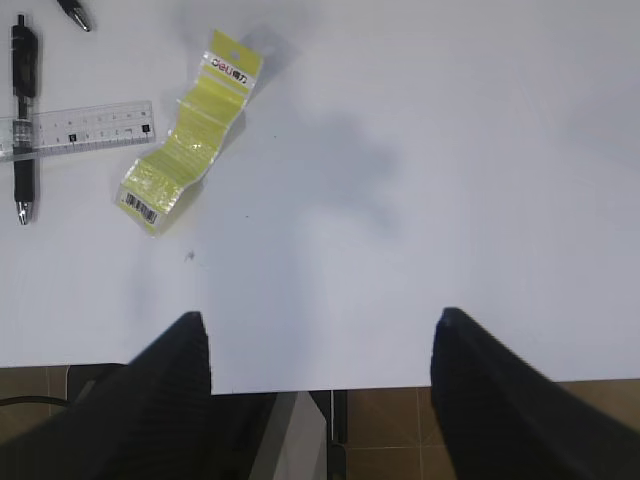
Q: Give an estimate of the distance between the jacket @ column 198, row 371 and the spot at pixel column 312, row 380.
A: no jacket visible
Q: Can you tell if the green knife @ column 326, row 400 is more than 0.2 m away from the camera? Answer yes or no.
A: not in frame
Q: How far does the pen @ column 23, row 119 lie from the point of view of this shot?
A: about 0.345 m
